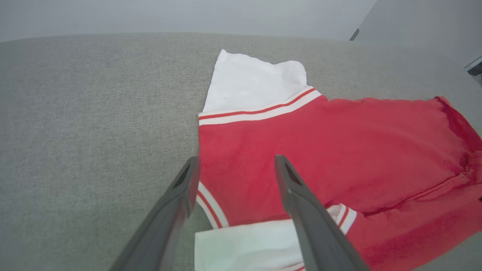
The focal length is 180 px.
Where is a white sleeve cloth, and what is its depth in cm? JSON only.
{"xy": [253, 83], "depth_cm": 26.1}
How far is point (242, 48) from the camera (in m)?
0.318
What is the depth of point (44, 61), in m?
0.246
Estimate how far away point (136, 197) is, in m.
0.172
